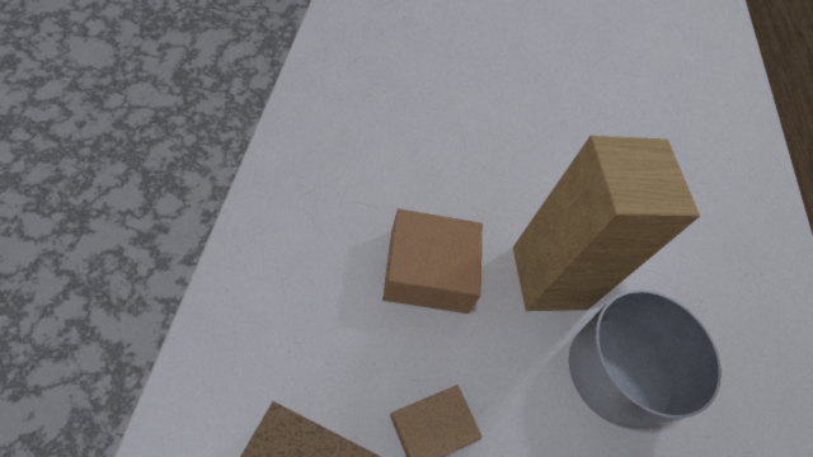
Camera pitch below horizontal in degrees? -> 58
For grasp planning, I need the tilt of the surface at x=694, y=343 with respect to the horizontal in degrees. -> 87
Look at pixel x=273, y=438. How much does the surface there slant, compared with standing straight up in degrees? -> 90
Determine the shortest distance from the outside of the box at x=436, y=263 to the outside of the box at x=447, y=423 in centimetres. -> 6.8
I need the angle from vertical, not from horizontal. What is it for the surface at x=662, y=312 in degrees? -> 4
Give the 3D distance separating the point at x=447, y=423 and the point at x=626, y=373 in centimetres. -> 17.5
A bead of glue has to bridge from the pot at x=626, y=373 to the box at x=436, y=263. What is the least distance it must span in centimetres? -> 9.4
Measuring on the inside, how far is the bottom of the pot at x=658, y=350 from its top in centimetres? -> 5.7
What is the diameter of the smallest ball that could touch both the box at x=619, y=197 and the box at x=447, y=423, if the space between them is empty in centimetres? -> 10.3
